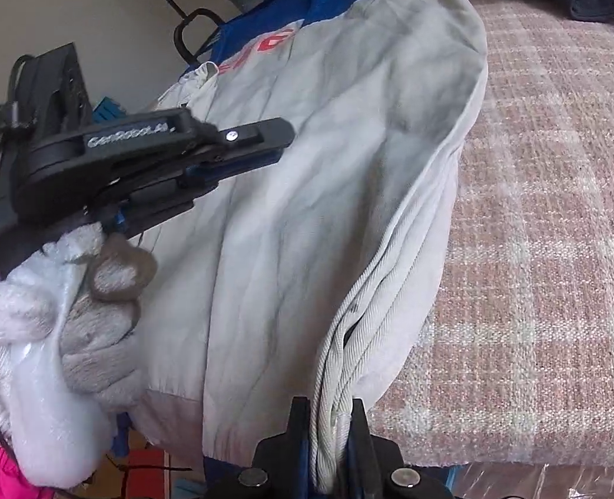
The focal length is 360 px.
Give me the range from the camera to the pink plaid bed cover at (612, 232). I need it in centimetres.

13.0 centimetres

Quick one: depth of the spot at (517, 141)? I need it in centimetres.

18.6 centimetres

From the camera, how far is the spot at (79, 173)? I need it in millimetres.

120 millimetres

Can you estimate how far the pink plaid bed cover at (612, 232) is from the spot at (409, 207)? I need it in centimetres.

10.8 centimetres

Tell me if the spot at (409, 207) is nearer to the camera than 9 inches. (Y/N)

Y

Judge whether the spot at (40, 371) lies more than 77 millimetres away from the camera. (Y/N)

Y

